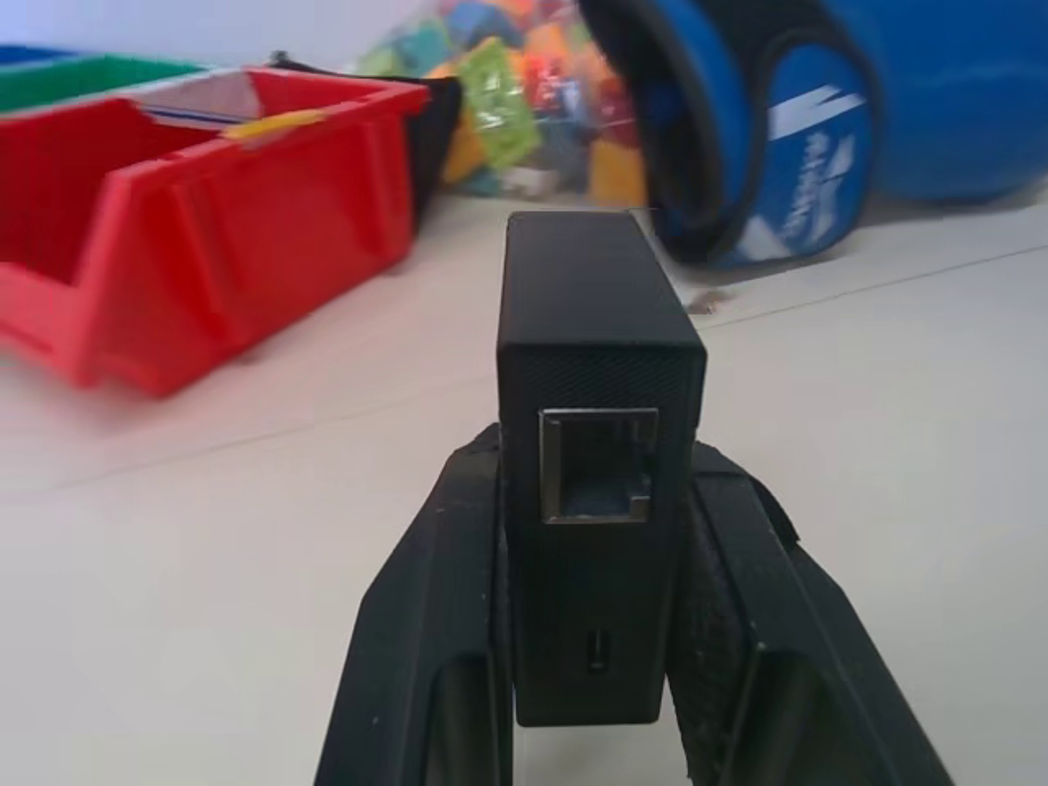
estimated width of the small black plastic box:
19 millimetres
the small black plastic box z-depth:
68 millimetres
the small black plastic box actual length:
71 millimetres
